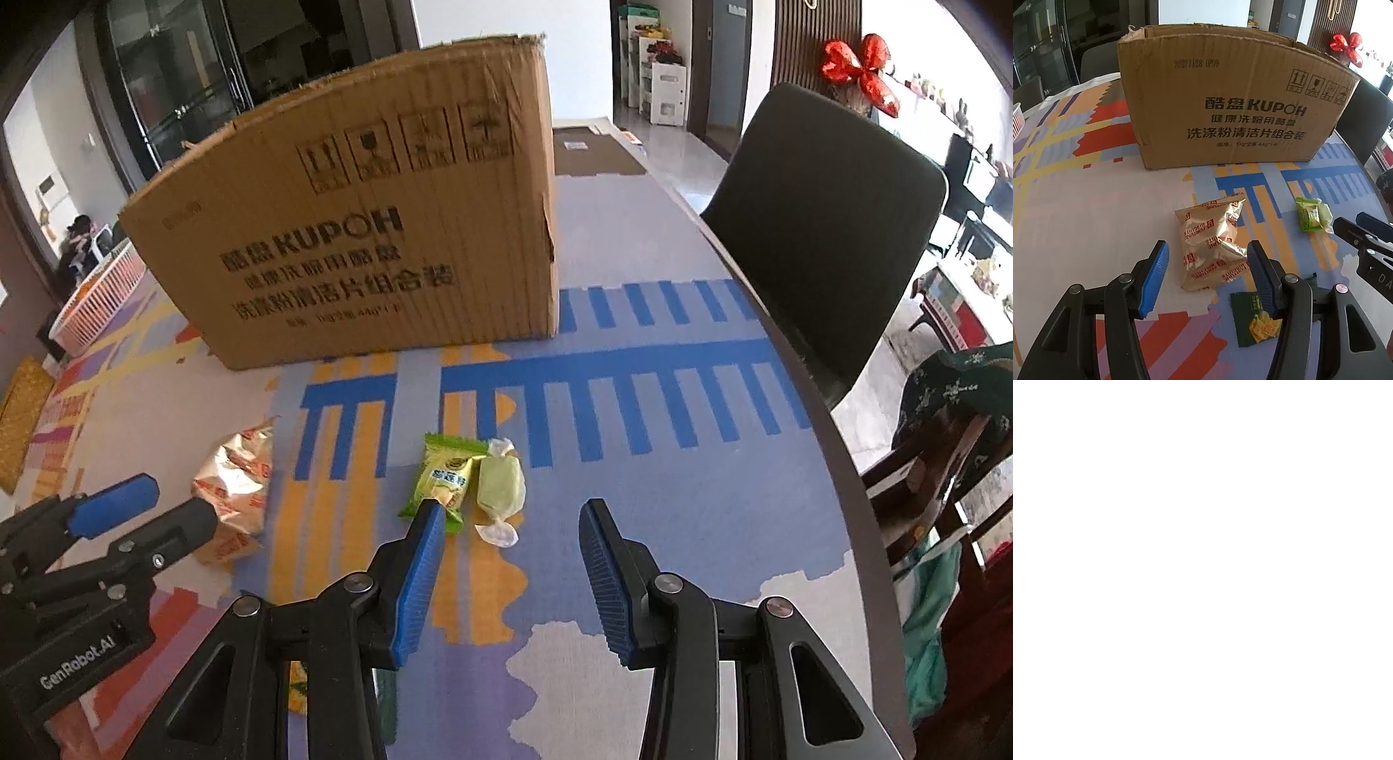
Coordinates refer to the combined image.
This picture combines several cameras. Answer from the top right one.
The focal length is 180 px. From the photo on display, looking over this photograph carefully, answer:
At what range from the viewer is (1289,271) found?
0.148 meters

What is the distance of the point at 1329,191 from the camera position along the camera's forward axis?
8.06 inches

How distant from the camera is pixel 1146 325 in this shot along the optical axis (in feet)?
0.387

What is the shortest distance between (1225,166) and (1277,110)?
0.094 meters

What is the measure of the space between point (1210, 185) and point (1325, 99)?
16.1 cm

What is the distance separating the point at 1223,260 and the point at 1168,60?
150 mm

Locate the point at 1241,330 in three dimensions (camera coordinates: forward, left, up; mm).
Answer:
(115, -32, -118)

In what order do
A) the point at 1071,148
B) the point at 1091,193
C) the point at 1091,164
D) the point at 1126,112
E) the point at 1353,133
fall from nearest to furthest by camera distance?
the point at 1091,193 < the point at 1091,164 < the point at 1071,148 < the point at 1126,112 < the point at 1353,133

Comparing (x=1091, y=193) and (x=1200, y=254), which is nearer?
(x=1200, y=254)

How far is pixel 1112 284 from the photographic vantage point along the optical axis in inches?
2.63

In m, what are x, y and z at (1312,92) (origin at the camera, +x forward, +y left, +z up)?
(0.130, -0.103, 0.094)

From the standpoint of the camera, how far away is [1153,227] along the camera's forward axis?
0.172 meters

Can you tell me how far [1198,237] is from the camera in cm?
13.7

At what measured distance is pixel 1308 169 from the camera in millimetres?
225

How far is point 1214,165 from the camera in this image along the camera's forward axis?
0.717ft

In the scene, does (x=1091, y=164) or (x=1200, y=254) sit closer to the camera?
(x=1200, y=254)

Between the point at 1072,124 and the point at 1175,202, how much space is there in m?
0.299
